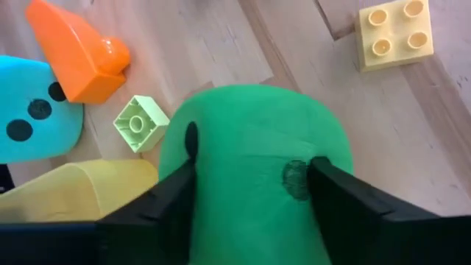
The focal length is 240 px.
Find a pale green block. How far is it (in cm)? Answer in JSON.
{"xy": [141, 121], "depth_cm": 16.2}
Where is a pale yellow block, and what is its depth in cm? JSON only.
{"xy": [393, 26], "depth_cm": 11.1}
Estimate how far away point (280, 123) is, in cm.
9.2
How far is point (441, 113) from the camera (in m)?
0.12
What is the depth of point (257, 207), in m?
0.09
